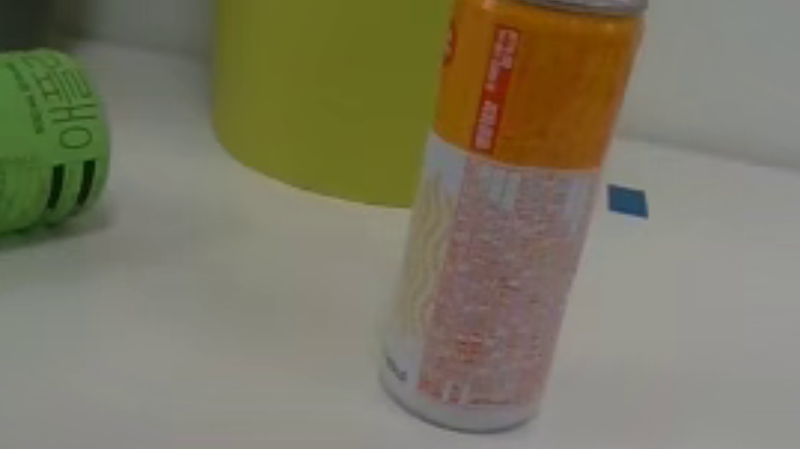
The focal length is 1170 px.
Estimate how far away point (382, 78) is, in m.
0.482
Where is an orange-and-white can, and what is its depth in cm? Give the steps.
Pixel: (530, 90)
Opposite edges: (420, 177), (589, 213)
Size in the image = √((589 − 420)² + (213 − 177)²) = 173 px
Physical size ≈ 4.9 cm
Depth = focal length × physical size ÷ size in the image = 1170 × 4.9 ÷ 173 = 33.1 cm
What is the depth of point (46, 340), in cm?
37.4
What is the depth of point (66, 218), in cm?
45.4
